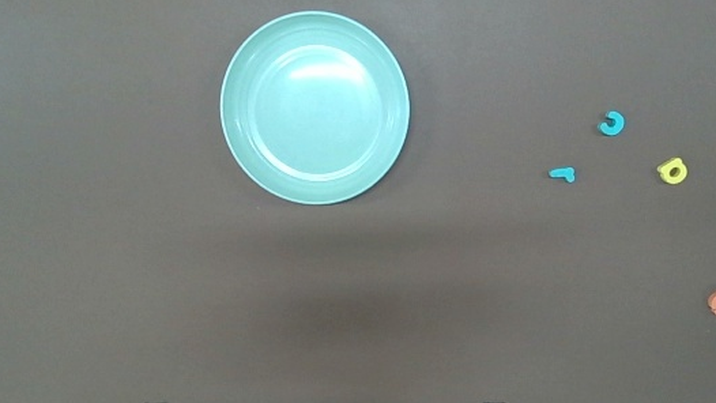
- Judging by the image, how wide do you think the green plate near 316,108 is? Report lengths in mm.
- Probably around 197 mm.
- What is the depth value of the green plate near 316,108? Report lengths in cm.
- Close to 56.4 cm.
